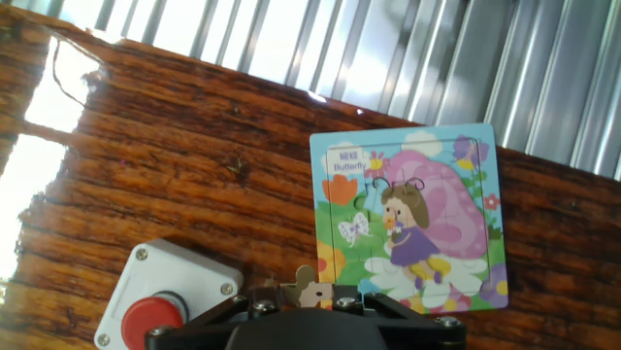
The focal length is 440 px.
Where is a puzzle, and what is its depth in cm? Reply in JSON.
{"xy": [408, 220], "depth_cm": 34.8}
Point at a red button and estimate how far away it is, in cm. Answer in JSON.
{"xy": [151, 312], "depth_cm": 24.6}
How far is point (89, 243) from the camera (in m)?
0.344
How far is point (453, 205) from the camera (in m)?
0.351
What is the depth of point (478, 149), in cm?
35.4
